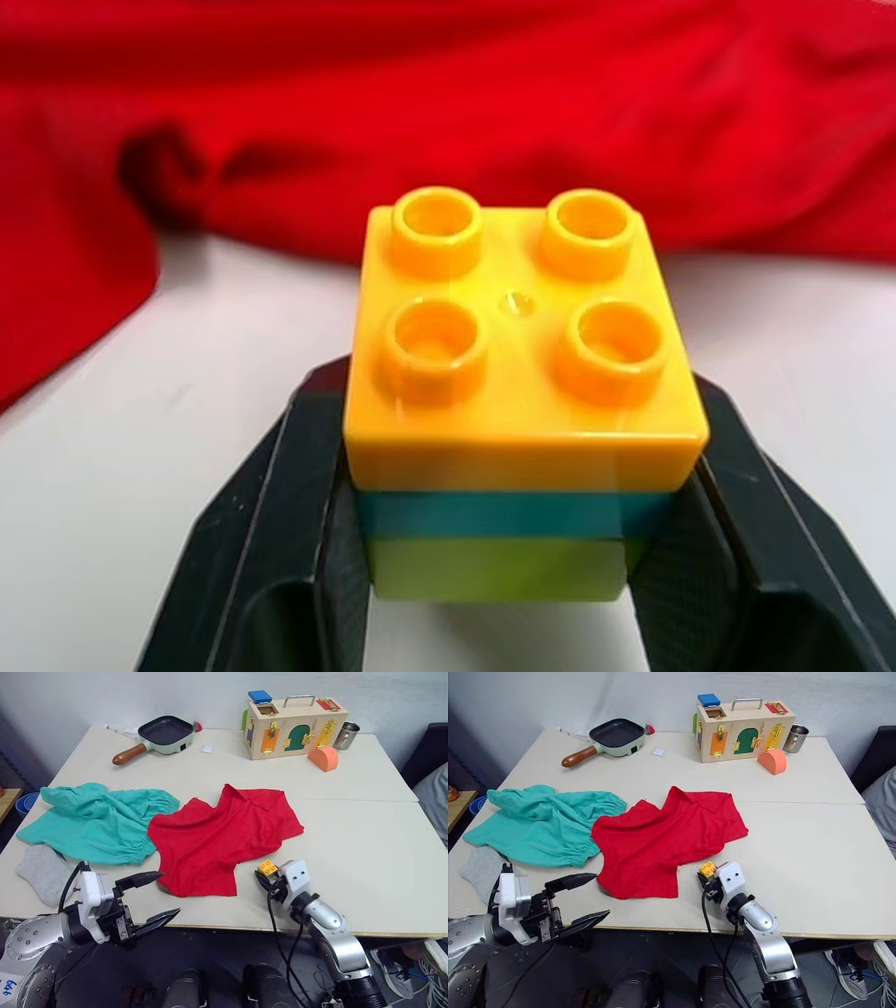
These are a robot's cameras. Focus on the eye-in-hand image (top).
depth of the toy brick at pixel (x=519, y=382)
Report lengths in metres. Round it.

0.06 m

Give me the depth of the spot at pixel (x=431, y=539). Report lengths in metres. Round it.

0.07 m

Depth to the spot at pixel (x=583, y=272), please. Report lengths in metres. Round it.

0.07 m

Next, the distance between the spot at pixel (x=554, y=279) and the spot at pixel (x=639, y=449). Report lengths in metres. Round it.

0.02 m

What's the z-distance of the spot at pixel (x=376, y=241) from the camera in metres? Round it.

0.08 m

Calculate the distance from the spot at pixel (x=431, y=539) to the toy brick at pixel (x=519, y=382). Report lengths in metres. Round it.

0.02 m

Camera-to-spot at pixel (x=639, y=449) range in metres? Round it.

0.06 m

